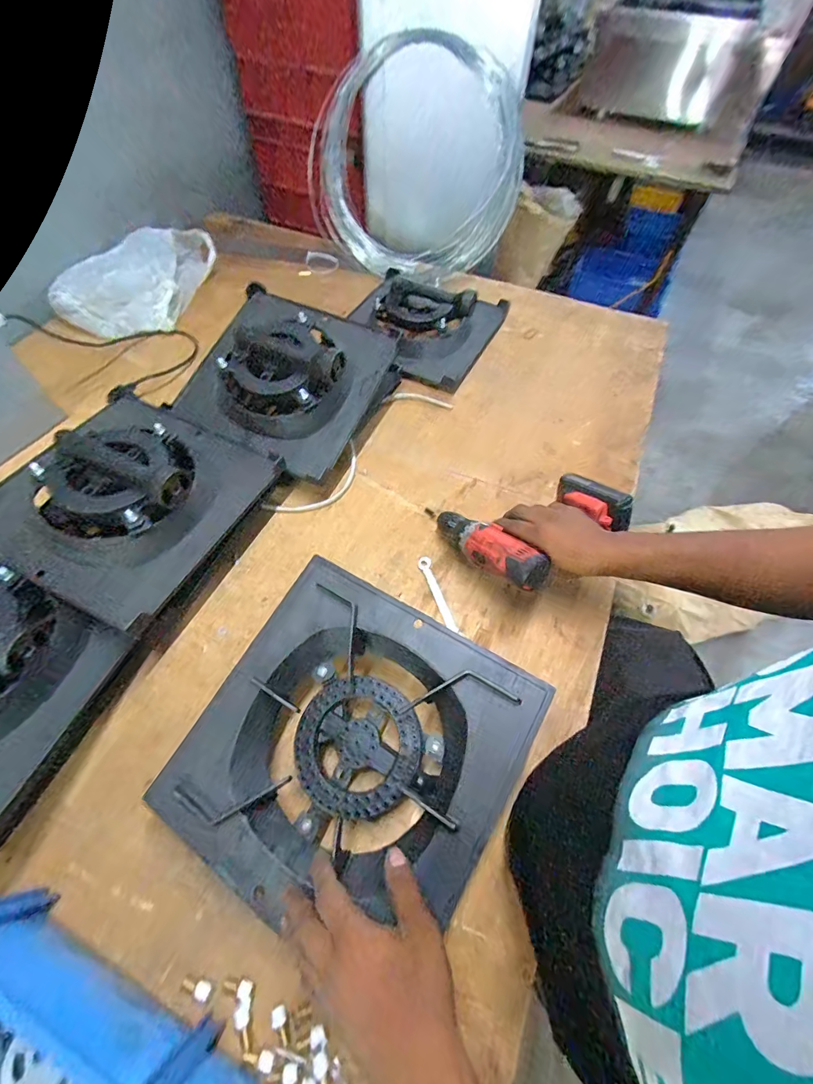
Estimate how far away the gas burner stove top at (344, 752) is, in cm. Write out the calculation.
Edges: (432, 618), (261, 920)
True size ≈ 36.4 cm
Size in pixels = √((432 - 261)² + (920 - 618)²) = 347 px
Focal length ≈ 430 px
Distance = focal length · true size / size in pixels = 430 · 36.4 / 347 = 45.1 cm
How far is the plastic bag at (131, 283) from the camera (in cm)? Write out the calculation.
Edges: (61, 320), (210, 236)
True size ≈ 37.1 cm
Size in pixels = √((210 - 61)² + (320 - 236)²) = 171 px
Distance = focal length · true size / size in pixels = 430 · 37.1 / 171 = 93.3 cm
